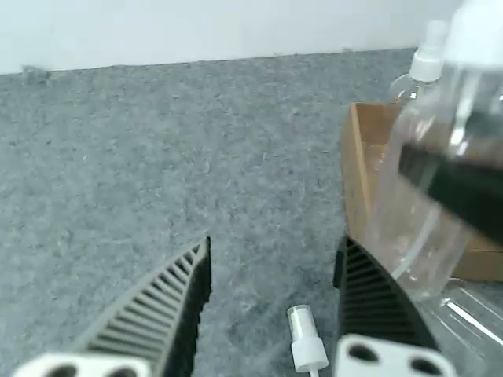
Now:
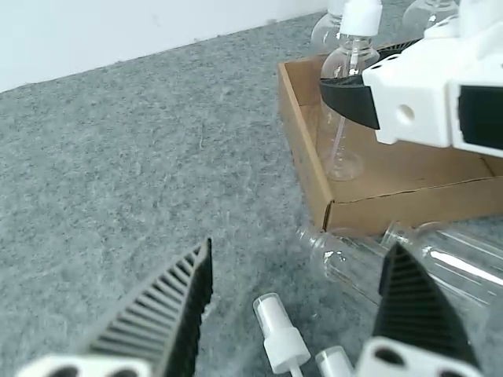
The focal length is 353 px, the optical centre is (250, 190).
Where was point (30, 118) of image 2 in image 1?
[120, 99]
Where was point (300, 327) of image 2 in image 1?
[323, 339]
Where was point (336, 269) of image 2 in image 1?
hidden
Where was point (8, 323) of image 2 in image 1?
[85, 277]
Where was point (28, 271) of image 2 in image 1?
[106, 237]
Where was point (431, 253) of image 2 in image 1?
[449, 304]
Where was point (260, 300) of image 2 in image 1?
[295, 309]
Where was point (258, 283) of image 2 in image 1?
[294, 292]
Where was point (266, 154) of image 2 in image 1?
[320, 179]
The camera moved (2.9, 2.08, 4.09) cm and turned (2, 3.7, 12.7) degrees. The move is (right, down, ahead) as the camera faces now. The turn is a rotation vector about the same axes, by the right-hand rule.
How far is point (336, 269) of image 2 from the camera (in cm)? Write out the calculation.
Same point in image 1: hidden, so can't triangulate
Depth ≈ 23.9 cm
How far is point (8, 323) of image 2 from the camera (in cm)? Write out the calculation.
Same point in image 1: (85, 277)
Lens distortion: small
Without the rotation = (85, 277) rotated by (-2, -3.7, -12.7) degrees = (80, 331)
Shift in x = 80 - 8 = 72 px
Pixels from centre = 80 - 250 = -170 px
Depth = (focal length · move right - pixels from centre · move ahead) / shift = (353 · 2.9 - (-170) · 4.09) / 72 = (1023.7 - (-695.3)) / 72 = 1719 / 72 = 23.9 cm
